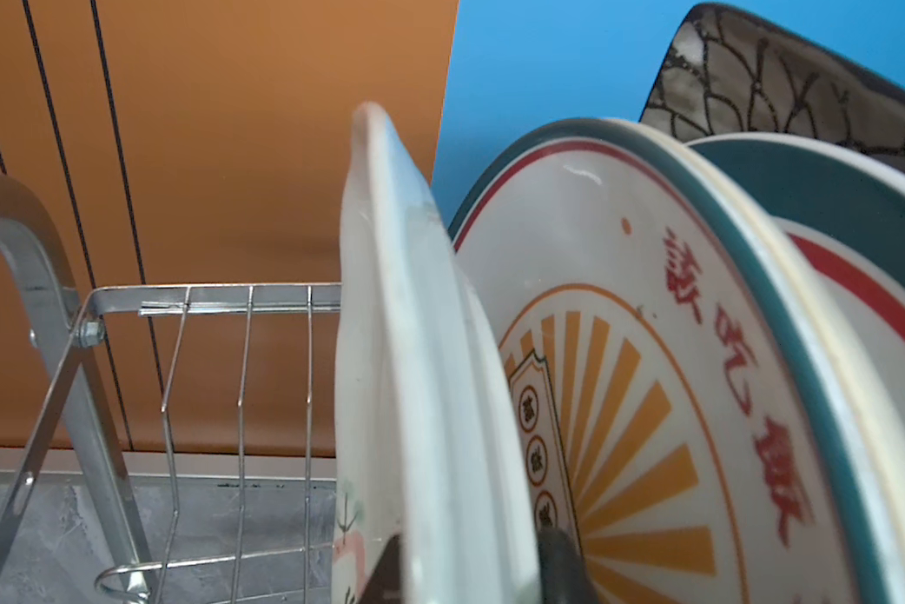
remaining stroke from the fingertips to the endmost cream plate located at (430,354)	0.8 centimeters.
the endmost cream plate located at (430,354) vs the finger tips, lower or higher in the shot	Higher.
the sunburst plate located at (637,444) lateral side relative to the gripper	Right.
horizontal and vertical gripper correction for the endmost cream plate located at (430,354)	0.6 centimeters left / 3.3 centimeters up.
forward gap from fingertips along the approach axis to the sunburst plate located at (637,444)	2.4 centimeters.
